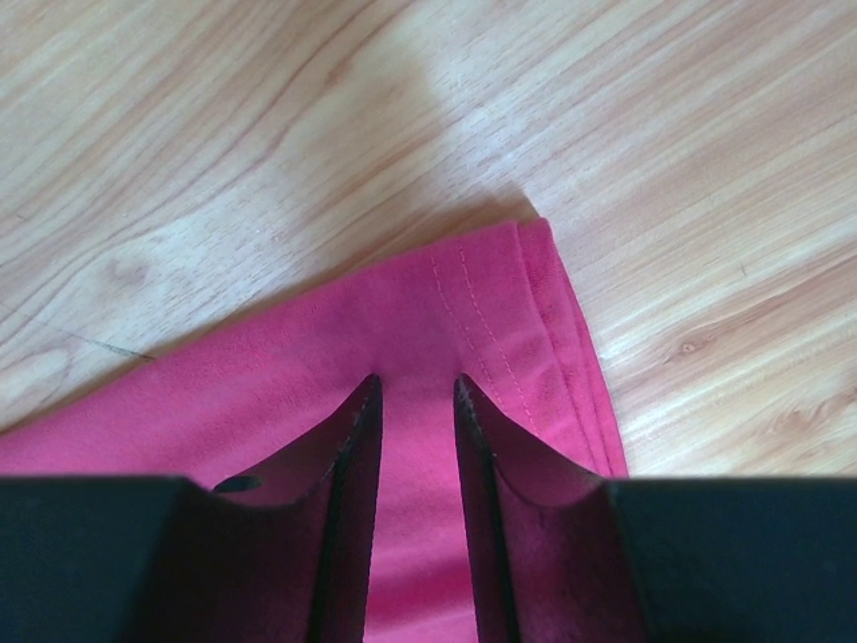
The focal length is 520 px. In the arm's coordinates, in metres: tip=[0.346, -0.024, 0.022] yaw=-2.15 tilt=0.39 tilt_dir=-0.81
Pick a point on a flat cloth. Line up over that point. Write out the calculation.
Flat cloth: at (442, 322)
Where the gripper would land: (418, 389)
Offset right in the image ≈ 0.005 m
Offset up in the image ≈ 0.023 m
Image right, in the arm's axes = (cos(yaw), sin(yaw)) = (cos(-2.15), sin(-2.15)) = (-0.547, -0.837)
Image up, in the arm's axes = (-sin(yaw), cos(yaw)) = (0.837, -0.547)
Move = offset right × image right + offset up × image up = 0.005 × (-0.547, -0.837) + 0.023 × (0.837, -0.547) = (0.017, -0.017) m
Goal = tip + move = (0.346, -0.024) + (0.017, -0.017) = (0.363, -0.041) m
Distance to move = √(0.017² + (-0.017)²) = 0.024 m
Lined up to begin with (within 0.02 m)? 0.024 ≥ 0.02, so no
